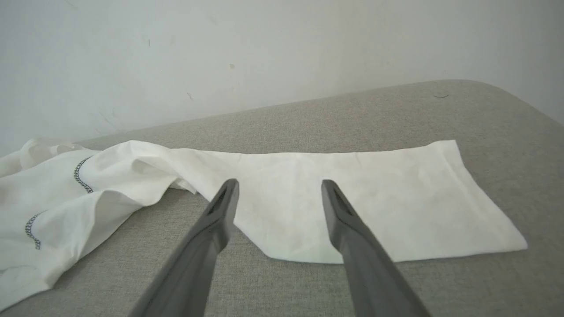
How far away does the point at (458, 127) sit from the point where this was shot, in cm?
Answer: 23.3 centimeters
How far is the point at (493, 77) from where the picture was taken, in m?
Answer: 0.431 meters
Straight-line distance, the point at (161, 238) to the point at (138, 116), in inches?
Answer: 19.6 inches
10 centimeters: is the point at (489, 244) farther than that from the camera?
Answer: yes
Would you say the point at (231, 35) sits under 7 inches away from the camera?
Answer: no
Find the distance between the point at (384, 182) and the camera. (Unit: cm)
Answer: 18.7 centimeters
